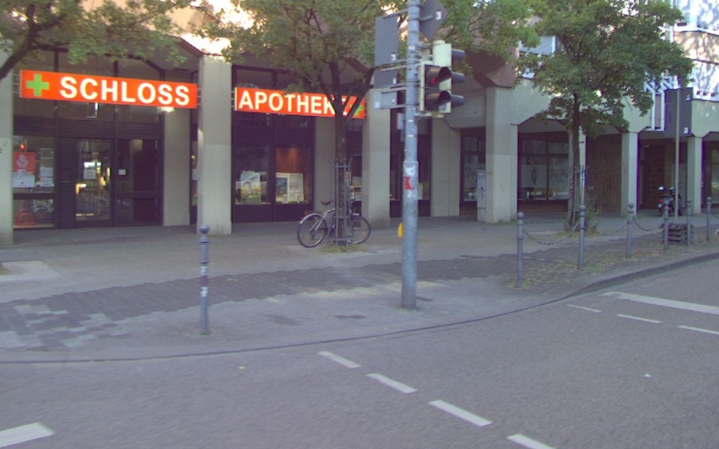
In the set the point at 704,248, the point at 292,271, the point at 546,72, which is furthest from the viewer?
the point at 546,72

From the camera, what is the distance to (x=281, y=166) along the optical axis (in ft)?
63.9

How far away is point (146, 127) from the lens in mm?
16154

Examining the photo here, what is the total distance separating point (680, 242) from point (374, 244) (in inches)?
271

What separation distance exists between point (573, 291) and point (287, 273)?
159 inches

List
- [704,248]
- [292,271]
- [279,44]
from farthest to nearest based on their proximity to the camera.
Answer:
[704,248]
[279,44]
[292,271]

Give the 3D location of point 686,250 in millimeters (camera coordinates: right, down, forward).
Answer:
(6450, 464, 13775)

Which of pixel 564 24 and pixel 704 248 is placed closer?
pixel 704 248

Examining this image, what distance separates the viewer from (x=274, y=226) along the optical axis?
648 inches

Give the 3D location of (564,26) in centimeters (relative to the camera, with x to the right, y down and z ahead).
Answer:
(487, -462, 1573)

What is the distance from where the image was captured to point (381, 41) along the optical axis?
27.0 feet

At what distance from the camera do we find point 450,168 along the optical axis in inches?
900

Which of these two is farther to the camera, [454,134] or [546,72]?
[454,134]

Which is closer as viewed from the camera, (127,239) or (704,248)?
(127,239)

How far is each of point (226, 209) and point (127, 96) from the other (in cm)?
345

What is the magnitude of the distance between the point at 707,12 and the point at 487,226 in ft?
55.4

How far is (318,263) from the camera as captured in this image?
10.7 metres

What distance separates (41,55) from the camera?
926 cm

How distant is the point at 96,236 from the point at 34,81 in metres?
3.48

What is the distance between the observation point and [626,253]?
1290 centimetres

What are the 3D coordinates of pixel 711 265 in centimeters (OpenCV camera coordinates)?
(630, 66, 1260)

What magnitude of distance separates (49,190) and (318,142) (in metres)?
8.14

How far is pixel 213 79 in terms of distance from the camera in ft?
46.7
